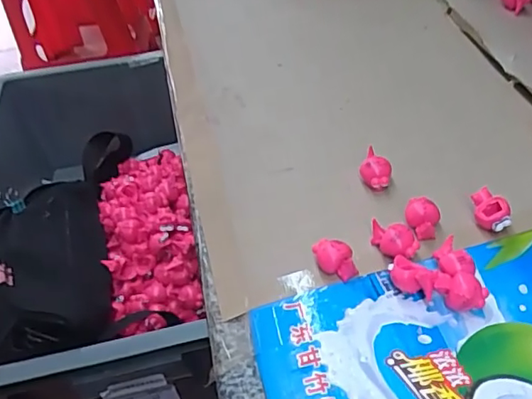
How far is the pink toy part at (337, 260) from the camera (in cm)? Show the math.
Edges: (312, 252), (352, 252)
Real size ~ 2.9 cm
Size in the image = 352 - 312 = 40 px
Focal length ~ 540 px
Distance = focal length * real size / size in the image = 540 * 2.9 / 40 = 39.1 cm
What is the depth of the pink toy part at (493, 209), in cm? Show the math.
Edges: (486, 186), (486, 230)
Real size ~ 3.4 cm
Size in the image = 230 - 186 = 44 px
Distance = focal length * real size / size in the image = 540 * 3.4 / 44 = 41.7 cm
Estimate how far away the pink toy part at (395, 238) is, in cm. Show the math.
Edges: (370, 241), (419, 241)
Real size ~ 3.6 cm
Size in the image = 419 - 370 = 49 px
Distance = focal length * real size / size in the image = 540 * 3.6 / 49 = 39.7 cm
